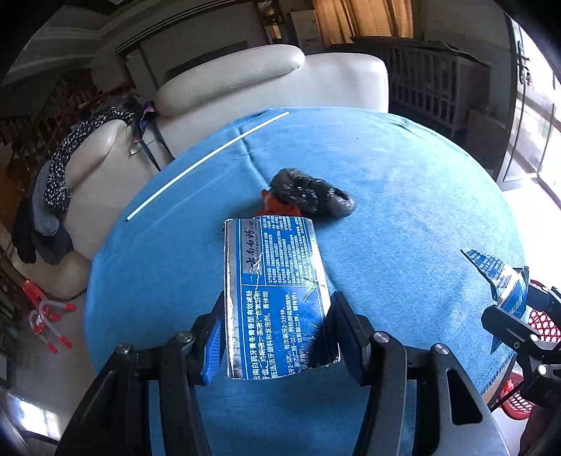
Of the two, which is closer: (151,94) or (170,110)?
(170,110)

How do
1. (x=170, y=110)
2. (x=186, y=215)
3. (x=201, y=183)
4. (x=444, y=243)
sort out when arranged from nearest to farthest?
1. (x=444, y=243)
2. (x=186, y=215)
3. (x=201, y=183)
4. (x=170, y=110)

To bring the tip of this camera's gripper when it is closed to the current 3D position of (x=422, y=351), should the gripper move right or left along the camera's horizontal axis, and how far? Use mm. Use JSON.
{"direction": "right", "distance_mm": 60}

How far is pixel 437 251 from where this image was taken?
20.9 cm

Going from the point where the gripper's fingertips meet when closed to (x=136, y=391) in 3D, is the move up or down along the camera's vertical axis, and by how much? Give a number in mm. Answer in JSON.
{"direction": "down", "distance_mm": 18}

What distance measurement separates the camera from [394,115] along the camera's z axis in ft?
1.55

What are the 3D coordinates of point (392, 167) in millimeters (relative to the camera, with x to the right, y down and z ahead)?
(197, -128, 324)

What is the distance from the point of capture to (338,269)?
23.2 centimetres

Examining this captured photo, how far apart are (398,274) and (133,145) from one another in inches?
32.90

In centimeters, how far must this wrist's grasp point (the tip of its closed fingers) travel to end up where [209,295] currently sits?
15.0

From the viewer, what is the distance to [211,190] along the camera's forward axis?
39.9 cm

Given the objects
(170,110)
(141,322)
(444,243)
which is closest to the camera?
(444,243)

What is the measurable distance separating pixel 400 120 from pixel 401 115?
73.64 inches

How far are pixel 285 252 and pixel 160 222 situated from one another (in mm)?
358

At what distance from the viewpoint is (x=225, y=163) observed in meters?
0.46

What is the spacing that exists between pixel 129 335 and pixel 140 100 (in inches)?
180.66

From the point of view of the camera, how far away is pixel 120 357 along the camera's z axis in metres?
0.06

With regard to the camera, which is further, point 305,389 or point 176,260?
point 176,260

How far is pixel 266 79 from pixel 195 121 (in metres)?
0.27

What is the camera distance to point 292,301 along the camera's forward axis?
0.10 metres

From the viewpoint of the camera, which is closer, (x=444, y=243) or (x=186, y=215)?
(x=444, y=243)

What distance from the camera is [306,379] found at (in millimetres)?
166

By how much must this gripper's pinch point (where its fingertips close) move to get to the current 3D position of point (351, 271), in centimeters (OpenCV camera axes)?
(7.9, -0.1, 9.5)

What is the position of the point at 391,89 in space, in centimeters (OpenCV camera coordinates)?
(116.6, -158.3, 161.5)

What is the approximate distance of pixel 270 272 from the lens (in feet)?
0.35

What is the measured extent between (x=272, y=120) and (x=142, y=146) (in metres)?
0.46

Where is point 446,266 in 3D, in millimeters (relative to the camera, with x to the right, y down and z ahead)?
(194, 29, 194)
